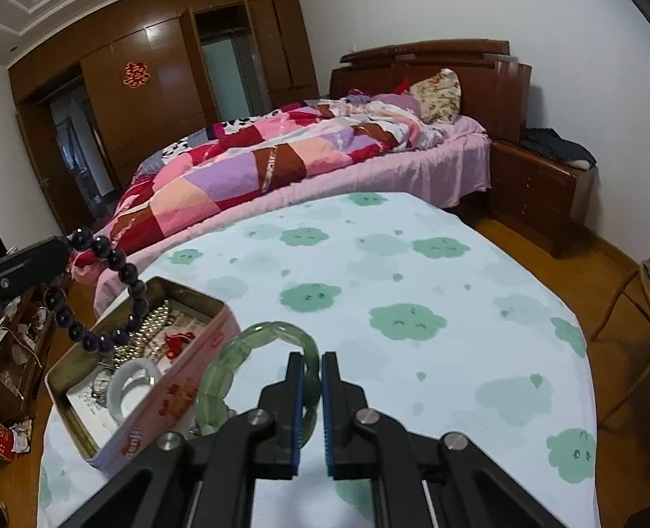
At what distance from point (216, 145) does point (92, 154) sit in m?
4.199

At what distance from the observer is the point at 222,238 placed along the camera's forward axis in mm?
435

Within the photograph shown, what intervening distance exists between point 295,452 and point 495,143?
1632 mm

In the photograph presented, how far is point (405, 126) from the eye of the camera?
116.9 cm

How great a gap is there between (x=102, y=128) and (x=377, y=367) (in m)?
3.495

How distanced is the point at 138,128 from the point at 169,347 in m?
3.248

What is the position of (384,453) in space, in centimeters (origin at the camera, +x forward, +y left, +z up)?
(6.0, -1.6, -4.7)

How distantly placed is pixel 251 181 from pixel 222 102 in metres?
3.271

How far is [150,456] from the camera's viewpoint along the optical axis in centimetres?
5.1

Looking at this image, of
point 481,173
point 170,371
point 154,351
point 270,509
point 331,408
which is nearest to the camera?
point 331,408

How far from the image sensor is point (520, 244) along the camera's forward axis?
1241mm

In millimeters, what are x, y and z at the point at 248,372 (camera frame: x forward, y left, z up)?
(237, 68, -96)

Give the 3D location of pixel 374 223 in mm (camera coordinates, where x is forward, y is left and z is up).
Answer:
(391, -68, 56)

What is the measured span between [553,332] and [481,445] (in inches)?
5.12

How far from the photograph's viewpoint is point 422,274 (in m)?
0.298

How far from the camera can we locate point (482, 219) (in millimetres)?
1459

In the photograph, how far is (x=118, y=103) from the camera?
6.988ft

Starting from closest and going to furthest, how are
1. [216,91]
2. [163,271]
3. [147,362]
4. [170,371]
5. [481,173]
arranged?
1. [170,371]
2. [147,362]
3. [163,271]
4. [481,173]
5. [216,91]

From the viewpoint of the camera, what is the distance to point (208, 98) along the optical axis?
250.4 cm

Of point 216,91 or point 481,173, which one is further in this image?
point 216,91

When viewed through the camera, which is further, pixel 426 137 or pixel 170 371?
pixel 426 137

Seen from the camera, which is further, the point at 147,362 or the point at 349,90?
the point at 349,90

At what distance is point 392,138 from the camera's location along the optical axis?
1164mm
